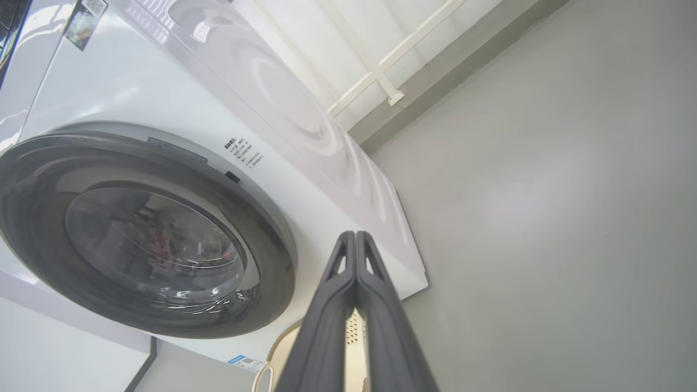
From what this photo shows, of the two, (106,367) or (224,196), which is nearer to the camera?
(224,196)

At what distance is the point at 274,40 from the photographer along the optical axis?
1097mm

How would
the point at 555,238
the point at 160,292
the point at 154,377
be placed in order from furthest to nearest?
1. the point at 154,377
2. the point at 160,292
3. the point at 555,238

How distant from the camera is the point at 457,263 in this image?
0.600 m

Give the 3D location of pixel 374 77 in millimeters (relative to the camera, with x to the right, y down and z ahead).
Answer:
(129, -624, 1181)

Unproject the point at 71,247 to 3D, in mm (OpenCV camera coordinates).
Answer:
(-484, 54, 457)

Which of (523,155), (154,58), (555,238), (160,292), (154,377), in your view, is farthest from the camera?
(154,377)

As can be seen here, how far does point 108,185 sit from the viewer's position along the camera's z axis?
37.7 centimetres

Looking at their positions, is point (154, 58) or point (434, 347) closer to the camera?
point (154, 58)

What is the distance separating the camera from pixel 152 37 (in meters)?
0.292

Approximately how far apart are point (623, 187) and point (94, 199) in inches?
34.92

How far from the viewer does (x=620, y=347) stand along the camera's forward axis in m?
0.341

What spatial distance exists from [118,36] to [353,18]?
1036mm

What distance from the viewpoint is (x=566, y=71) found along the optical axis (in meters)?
0.717

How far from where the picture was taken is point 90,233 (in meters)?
0.458

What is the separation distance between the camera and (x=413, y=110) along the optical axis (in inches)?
44.57

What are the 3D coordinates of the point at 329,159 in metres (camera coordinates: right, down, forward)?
(-0.033, -0.115, 0.535)

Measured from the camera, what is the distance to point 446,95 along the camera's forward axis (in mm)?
1093

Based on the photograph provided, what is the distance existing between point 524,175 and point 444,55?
0.835 meters

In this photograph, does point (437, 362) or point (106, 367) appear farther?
point (106, 367)

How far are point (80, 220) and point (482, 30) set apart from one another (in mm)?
1417

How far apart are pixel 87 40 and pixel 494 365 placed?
0.713 metres

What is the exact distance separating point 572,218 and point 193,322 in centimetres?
79.3
